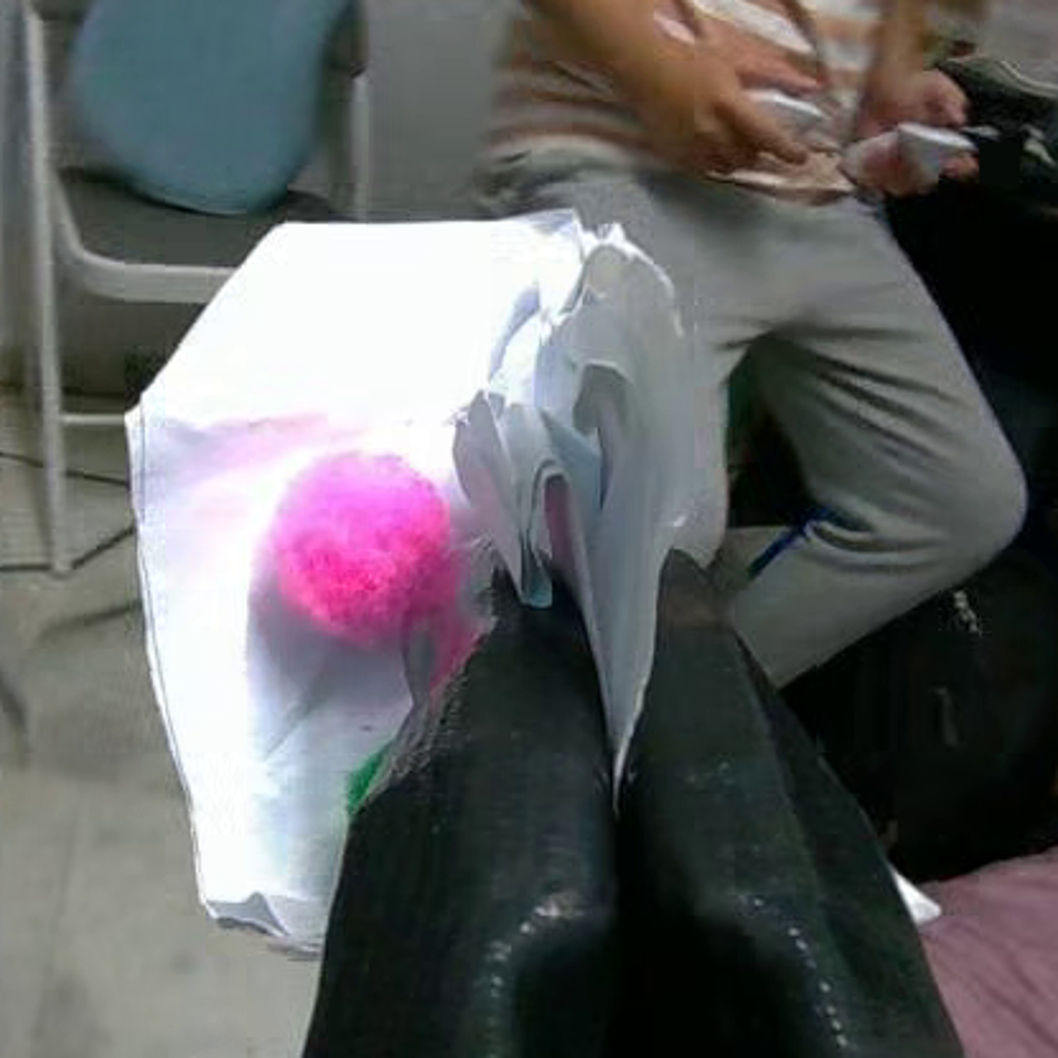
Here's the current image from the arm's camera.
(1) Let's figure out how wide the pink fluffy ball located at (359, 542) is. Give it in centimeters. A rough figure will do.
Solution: 2 cm
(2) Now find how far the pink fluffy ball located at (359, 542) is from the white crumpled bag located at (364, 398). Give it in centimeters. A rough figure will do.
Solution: 2 cm
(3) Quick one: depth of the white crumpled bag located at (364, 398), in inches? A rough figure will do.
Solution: 5 in
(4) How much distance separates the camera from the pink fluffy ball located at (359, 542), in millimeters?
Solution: 116 mm
